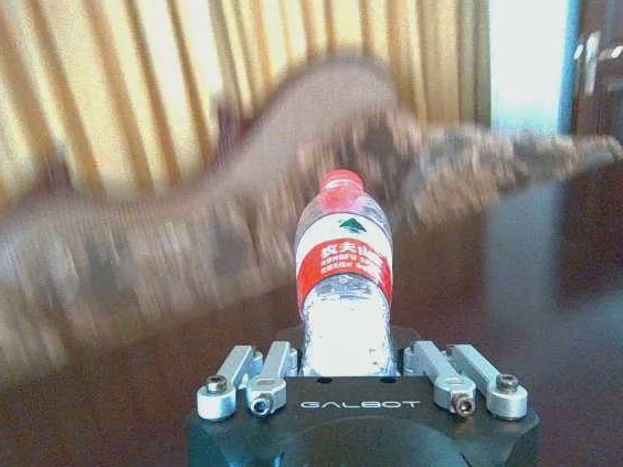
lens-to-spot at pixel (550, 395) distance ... 0.27 m
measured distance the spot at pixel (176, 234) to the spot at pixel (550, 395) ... 1.27 m
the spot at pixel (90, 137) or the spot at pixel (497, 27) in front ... The spot at pixel (90, 137)
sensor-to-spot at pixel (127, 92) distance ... 1.86 m
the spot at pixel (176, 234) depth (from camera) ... 1.39 m
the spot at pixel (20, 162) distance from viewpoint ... 1.76 m
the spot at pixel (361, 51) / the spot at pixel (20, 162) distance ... 1.65 m
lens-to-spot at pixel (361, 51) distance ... 2.25 m
